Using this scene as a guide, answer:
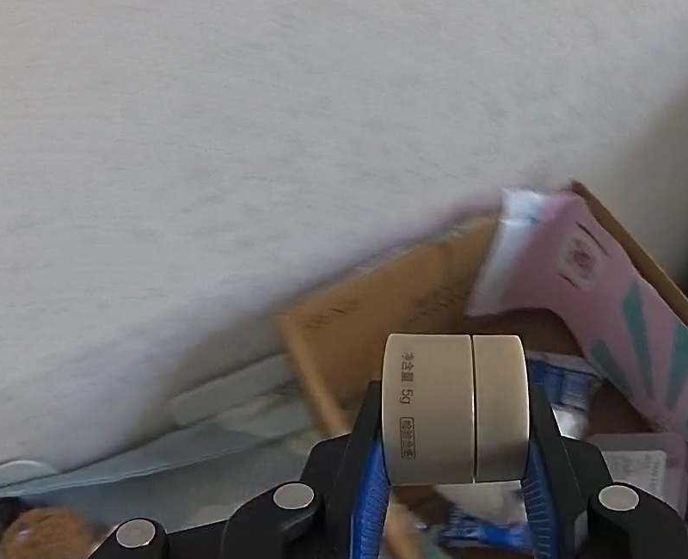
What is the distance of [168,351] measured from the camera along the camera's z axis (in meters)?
0.255

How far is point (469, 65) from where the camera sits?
0.644ft

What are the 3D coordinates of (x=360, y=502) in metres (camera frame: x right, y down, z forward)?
(0.002, 0.037, 0.084)

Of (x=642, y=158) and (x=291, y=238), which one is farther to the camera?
(x=642, y=158)

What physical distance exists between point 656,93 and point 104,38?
27.3 cm

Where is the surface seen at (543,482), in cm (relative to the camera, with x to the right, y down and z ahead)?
(3.3, 3.5, 8.2)

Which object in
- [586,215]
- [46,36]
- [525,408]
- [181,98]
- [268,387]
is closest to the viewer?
[525,408]

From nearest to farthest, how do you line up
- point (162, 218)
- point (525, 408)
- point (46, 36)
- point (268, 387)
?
1. point (525, 408)
2. point (46, 36)
3. point (162, 218)
4. point (268, 387)

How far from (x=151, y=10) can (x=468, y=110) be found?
0.135m

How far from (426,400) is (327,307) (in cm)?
12.8

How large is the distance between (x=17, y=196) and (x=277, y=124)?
10.1cm

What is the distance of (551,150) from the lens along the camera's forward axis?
0.250 meters

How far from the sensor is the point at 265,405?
294 millimetres

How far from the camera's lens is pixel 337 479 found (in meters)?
0.090

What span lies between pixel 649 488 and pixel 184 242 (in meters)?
0.236

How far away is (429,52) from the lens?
7.32 inches

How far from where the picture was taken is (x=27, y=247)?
18.2 centimetres

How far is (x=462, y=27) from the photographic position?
0.182m

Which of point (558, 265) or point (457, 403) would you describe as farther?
point (558, 265)

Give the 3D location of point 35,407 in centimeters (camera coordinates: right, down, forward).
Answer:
(-17.1, 6.7, 24.7)

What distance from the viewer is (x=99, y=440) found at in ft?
0.937

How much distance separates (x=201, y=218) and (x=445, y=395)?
0.447ft

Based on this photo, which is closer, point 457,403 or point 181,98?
point 457,403
